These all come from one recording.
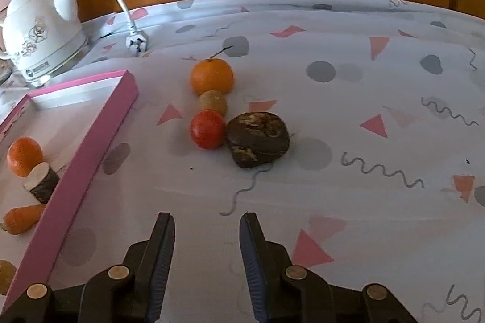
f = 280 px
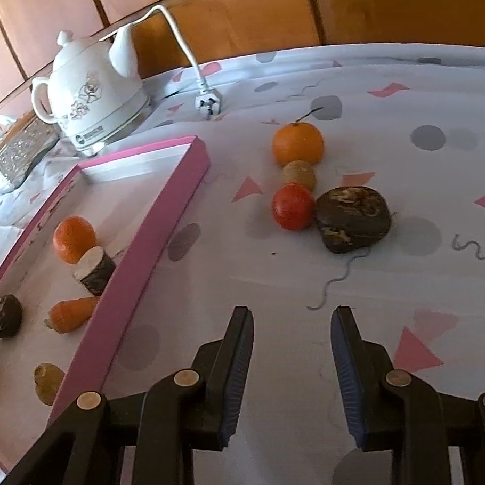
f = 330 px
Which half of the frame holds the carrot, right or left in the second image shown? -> left
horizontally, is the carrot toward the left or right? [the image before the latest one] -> left
